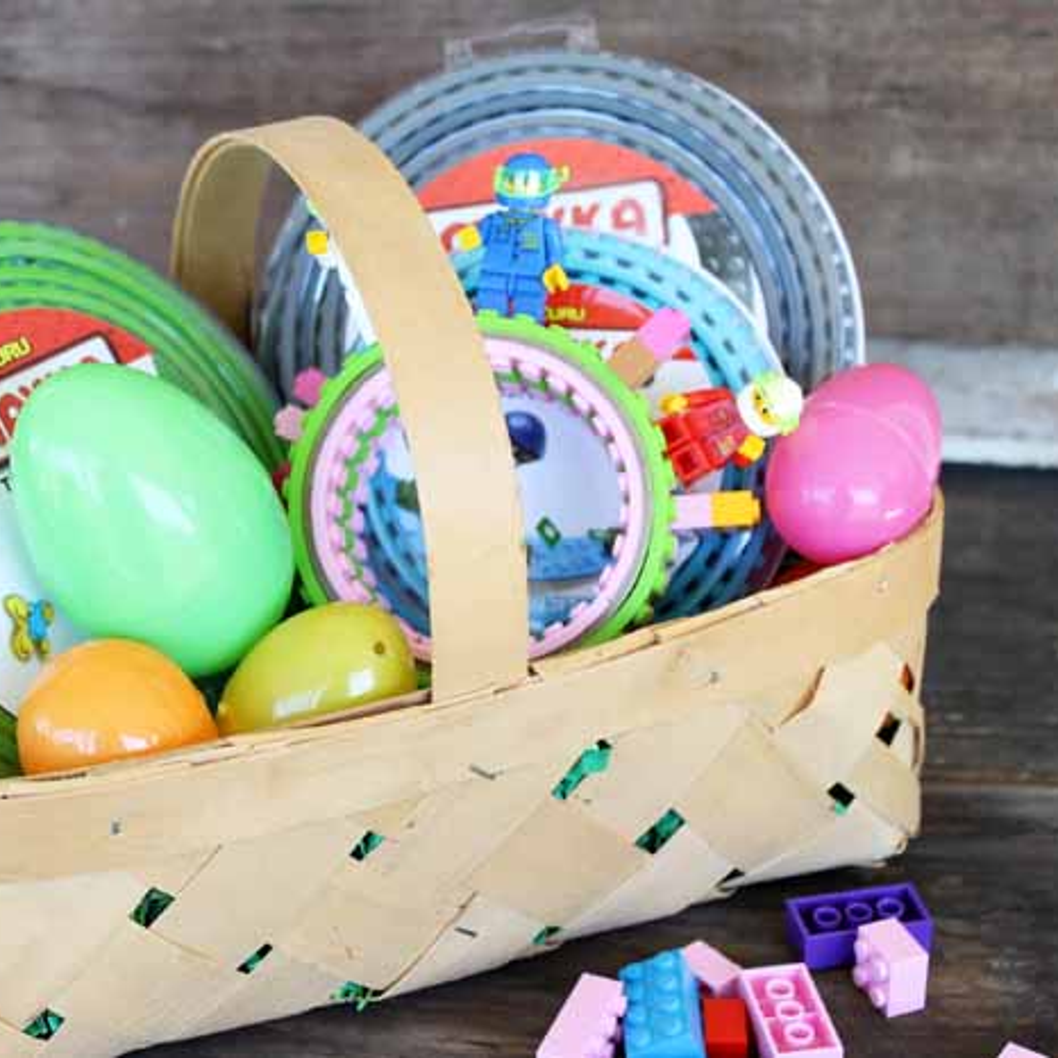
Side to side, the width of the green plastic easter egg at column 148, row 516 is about 5.6 cm.
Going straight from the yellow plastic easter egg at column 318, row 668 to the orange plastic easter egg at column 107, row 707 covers 5.0 cm.
